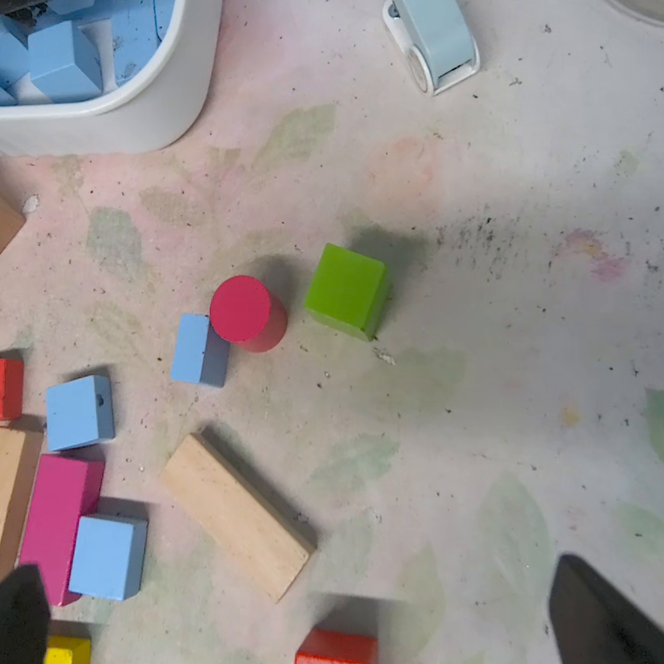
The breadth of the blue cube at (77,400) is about 1.3 inches.
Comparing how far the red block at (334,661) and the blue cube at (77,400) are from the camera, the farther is the blue cube.
